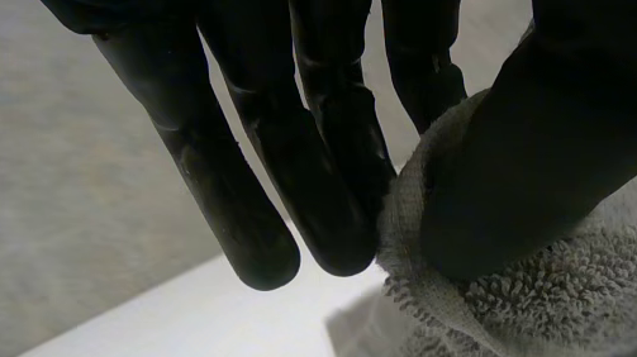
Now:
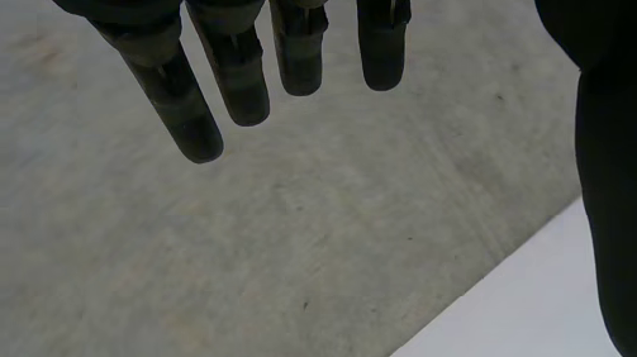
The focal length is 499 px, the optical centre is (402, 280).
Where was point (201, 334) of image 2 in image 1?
[109, 196]
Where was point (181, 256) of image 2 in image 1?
[103, 137]
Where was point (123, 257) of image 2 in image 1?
[58, 128]
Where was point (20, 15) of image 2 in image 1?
out of view
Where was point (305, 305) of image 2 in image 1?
[191, 193]
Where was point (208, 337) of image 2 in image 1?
[114, 199]
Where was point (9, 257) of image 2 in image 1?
out of view
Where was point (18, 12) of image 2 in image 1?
out of view
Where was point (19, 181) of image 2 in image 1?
out of view
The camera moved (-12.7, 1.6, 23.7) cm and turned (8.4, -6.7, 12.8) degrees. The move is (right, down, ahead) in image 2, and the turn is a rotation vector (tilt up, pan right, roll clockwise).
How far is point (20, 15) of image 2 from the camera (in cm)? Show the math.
Match in image 1: out of view, so can't triangulate
Depth: about 40.4 cm
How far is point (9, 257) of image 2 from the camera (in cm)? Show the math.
Match in image 1: out of view, so can't triangulate
Depth: about 41.8 cm
